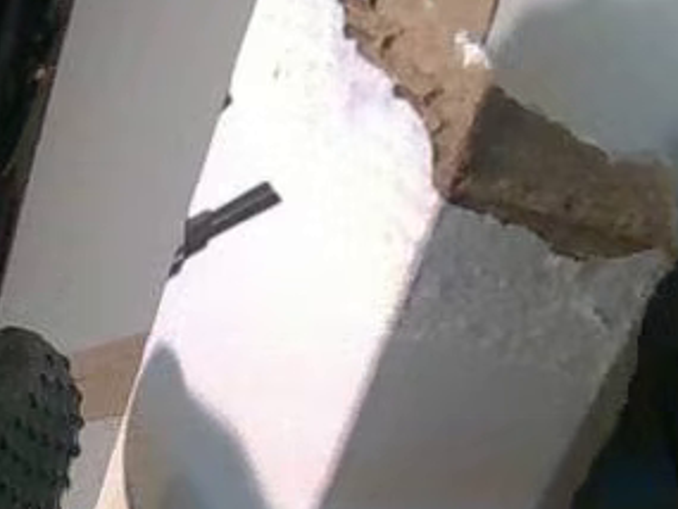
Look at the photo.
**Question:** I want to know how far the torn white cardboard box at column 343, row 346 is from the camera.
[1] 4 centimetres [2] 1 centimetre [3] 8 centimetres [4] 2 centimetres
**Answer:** 3

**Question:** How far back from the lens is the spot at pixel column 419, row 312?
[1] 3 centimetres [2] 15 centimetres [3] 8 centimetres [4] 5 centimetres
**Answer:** 3

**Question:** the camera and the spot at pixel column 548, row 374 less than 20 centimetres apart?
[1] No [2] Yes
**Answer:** 2

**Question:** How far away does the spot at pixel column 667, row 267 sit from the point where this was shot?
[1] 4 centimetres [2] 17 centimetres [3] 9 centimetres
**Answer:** 3

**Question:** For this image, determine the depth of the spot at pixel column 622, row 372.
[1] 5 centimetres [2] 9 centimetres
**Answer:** 2

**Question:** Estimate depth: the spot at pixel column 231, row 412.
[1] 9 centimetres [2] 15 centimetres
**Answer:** 1

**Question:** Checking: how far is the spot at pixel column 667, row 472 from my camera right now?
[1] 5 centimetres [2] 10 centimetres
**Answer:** 2

